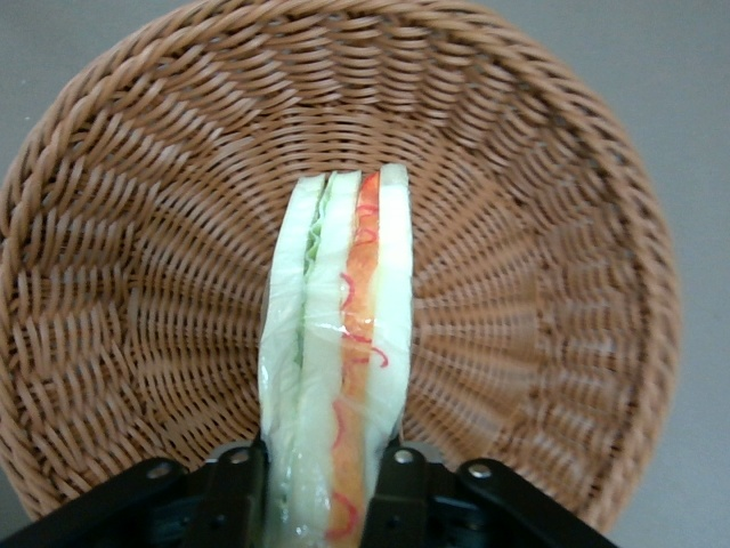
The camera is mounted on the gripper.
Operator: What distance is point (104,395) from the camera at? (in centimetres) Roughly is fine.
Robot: ~21 cm
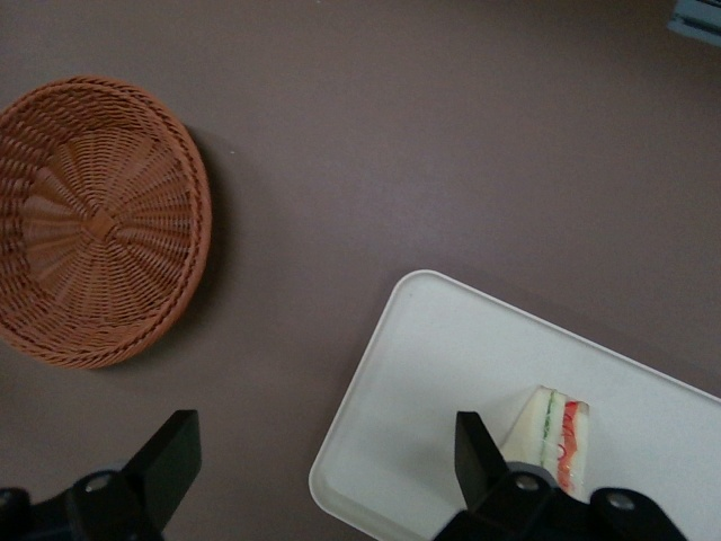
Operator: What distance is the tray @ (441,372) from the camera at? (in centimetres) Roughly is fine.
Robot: ~43 cm
